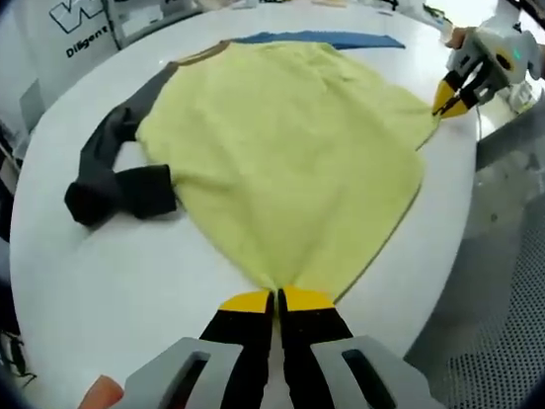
The depth of point x=389, y=65 is 27.9 centimetres.
A string stretched from point x=452, y=204 to point x=409, y=179 would measure 5.7 centimetres.
From where the picture was taken, point x=153, y=153 is about 18.2 centimetres away.
